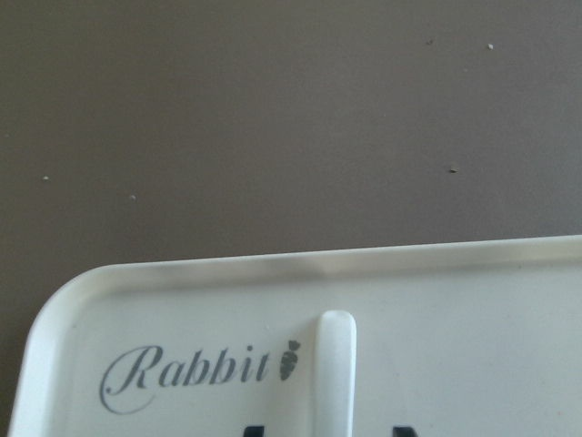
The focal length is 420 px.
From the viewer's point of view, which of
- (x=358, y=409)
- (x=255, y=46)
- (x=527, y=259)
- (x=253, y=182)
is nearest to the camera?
(x=358, y=409)

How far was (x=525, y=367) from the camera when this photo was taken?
0.592 feet

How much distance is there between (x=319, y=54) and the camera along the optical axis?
0.265m

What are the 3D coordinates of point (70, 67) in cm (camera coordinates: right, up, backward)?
(-14.1, 9.5, -26.7)

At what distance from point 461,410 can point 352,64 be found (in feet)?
0.650

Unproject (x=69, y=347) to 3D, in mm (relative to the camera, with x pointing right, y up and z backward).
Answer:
(-100, -58, -188)

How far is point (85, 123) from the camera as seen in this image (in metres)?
0.247

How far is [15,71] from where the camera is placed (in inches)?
10.51

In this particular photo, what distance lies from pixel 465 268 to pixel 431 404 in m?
0.063

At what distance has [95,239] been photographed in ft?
0.706

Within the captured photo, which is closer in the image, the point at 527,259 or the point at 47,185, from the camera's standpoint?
the point at 527,259

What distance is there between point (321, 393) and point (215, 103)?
6.71 inches

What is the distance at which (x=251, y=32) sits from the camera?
0.904 ft

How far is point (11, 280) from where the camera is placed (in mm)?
207

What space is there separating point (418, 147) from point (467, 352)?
11.0 cm

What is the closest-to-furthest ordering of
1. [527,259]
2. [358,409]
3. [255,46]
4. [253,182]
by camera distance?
[358,409], [527,259], [253,182], [255,46]

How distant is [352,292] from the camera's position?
19.6 centimetres

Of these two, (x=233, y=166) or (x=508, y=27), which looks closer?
(x=233, y=166)

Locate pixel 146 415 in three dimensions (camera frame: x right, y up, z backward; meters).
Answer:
(-0.061, -0.083, -0.177)

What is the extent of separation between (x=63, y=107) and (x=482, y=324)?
259 mm

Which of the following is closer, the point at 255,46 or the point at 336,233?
the point at 336,233

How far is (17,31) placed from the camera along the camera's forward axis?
0.929 ft

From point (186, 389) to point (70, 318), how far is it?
63mm
